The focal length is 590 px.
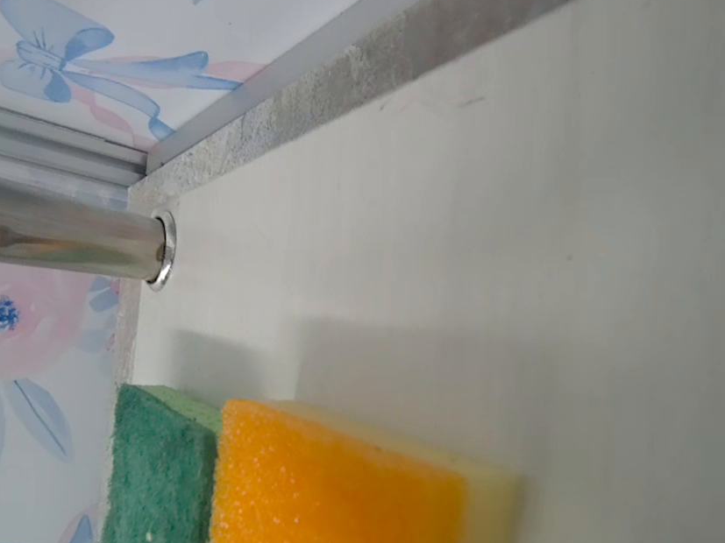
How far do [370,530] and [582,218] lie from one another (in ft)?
0.19

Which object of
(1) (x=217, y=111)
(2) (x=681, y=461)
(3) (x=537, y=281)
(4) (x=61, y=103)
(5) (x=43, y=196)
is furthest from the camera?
(4) (x=61, y=103)

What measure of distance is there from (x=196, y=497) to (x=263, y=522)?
0.04 m

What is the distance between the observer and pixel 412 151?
134 millimetres

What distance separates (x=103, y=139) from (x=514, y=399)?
492mm

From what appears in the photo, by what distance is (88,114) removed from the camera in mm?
461

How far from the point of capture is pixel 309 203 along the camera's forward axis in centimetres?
16.2

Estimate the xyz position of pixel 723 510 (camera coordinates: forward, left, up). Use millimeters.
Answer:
(78, -45, -29)

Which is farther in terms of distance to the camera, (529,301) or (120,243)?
(120,243)

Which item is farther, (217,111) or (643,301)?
(217,111)

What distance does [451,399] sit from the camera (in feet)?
0.37

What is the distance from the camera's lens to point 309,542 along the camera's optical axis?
0.10 m

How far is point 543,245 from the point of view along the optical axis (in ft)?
0.34

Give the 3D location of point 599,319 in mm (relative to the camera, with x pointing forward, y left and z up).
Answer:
(95, -35, -7)

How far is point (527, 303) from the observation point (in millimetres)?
105

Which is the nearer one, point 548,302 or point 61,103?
point 548,302

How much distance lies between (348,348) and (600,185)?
0.06m

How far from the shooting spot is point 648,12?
9.9 centimetres

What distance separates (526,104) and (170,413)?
0.12 m

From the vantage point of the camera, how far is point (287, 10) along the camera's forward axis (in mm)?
315

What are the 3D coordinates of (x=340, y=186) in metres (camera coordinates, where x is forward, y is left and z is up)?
(0.152, 0.007, 0.019)

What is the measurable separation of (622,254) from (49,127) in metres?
0.50

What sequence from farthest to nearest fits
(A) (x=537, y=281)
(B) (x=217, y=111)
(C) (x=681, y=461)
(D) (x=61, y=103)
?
(D) (x=61, y=103), (B) (x=217, y=111), (A) (x=537, y=281), (C) (x=681, y=461)
